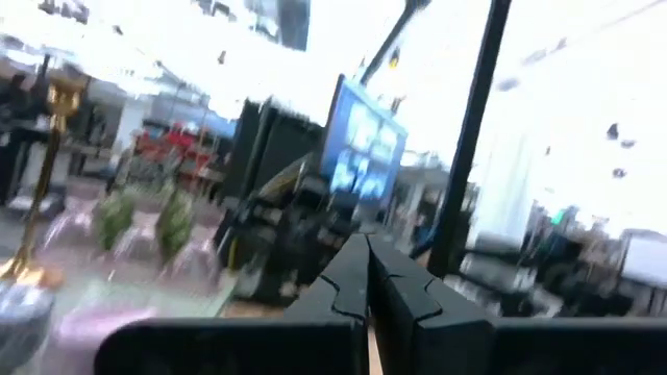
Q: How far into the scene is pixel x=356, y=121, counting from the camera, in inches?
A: about 45.2 in
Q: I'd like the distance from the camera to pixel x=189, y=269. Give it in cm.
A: about 37.9 cm
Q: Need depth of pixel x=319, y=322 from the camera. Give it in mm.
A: about 36 mm
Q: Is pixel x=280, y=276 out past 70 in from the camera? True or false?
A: false
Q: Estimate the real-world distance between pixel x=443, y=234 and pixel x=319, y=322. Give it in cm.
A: about 78.4 cm
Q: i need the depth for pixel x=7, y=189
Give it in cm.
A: about 293.3 cm
